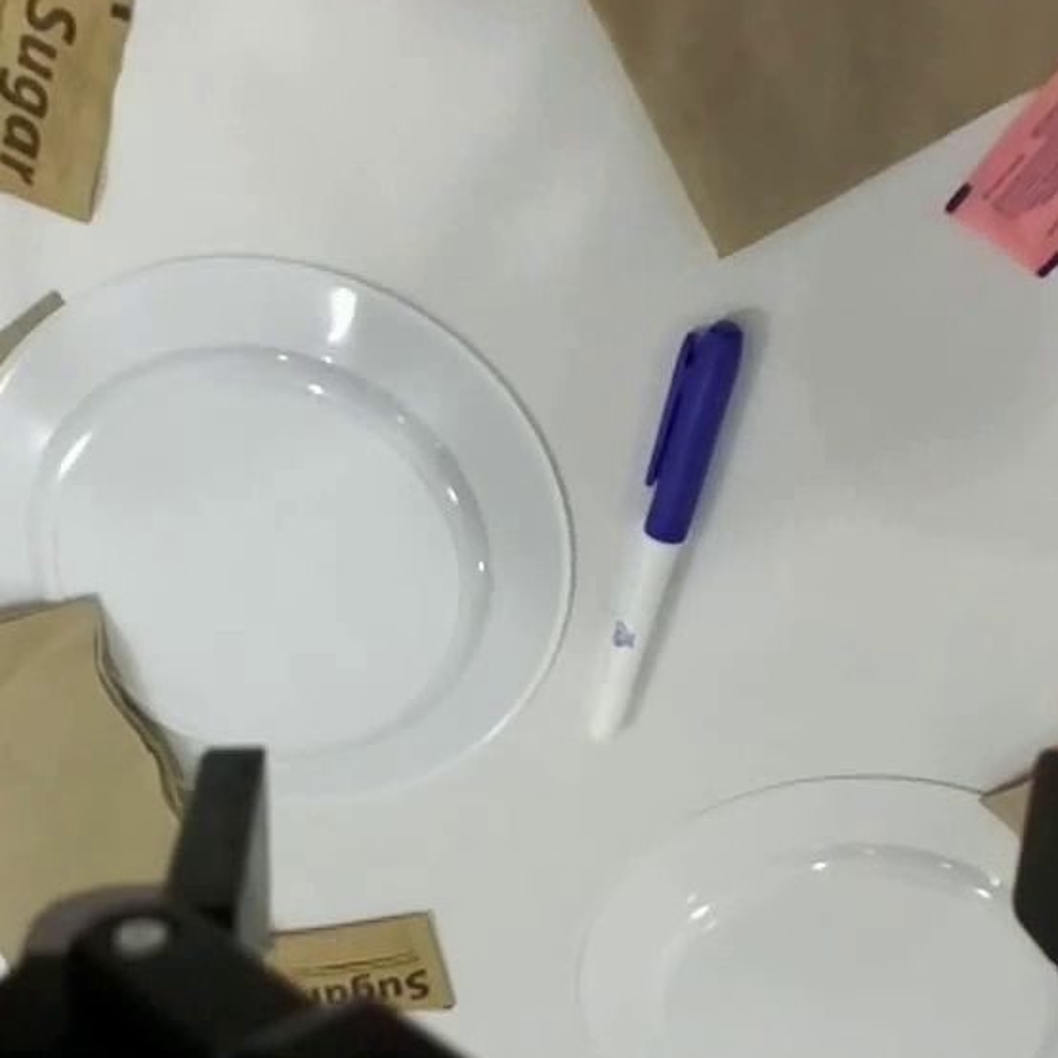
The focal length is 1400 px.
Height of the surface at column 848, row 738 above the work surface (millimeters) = 0
